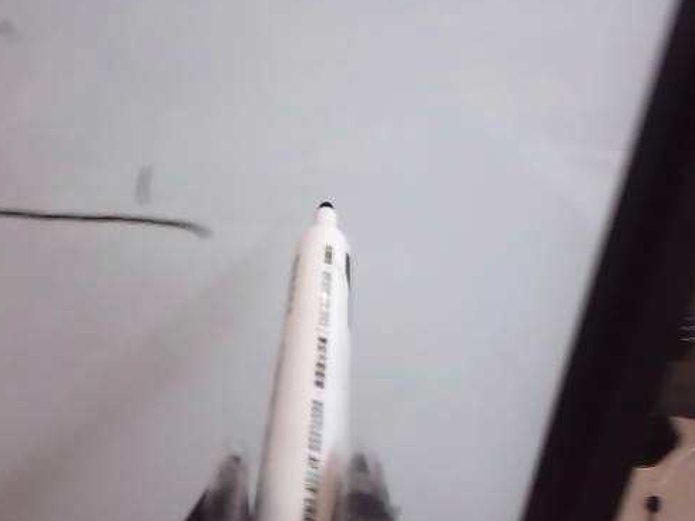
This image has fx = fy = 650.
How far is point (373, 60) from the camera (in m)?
0.26
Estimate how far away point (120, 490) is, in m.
0.33
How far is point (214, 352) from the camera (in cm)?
30.0
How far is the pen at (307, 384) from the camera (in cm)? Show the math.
Real size ≈ 1.3 cm
Opposite edges: (275, 379), (349, 391)
Apparent size = √((349 − 275)² + (391 − 379)²) = 75 px
Depth = focal length × real size / apparent size = 650 × 1.3 / 75 = 11.3 cm
